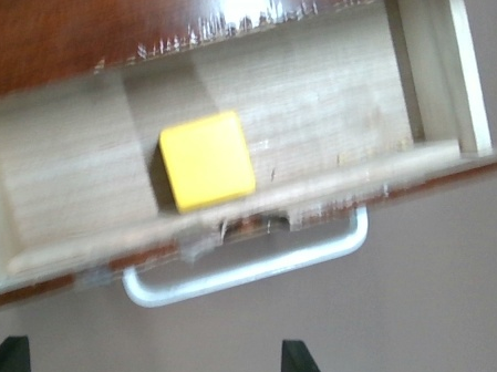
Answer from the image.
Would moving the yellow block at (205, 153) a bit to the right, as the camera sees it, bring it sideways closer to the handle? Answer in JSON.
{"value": "yes"}
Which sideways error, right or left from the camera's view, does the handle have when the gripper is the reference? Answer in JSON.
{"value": "right"}
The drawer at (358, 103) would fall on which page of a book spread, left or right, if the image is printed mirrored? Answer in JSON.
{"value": "left"}
